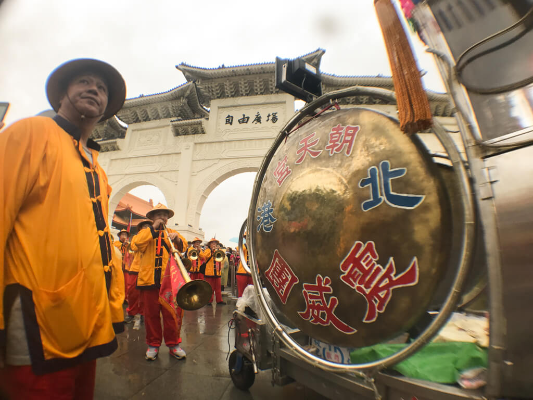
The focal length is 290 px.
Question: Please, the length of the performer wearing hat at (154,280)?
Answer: Approx. 1.58 meters.

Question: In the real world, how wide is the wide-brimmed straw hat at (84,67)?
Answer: Approx. 0.33 meters.

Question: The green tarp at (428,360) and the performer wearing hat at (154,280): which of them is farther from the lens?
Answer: The performer wearing hat.

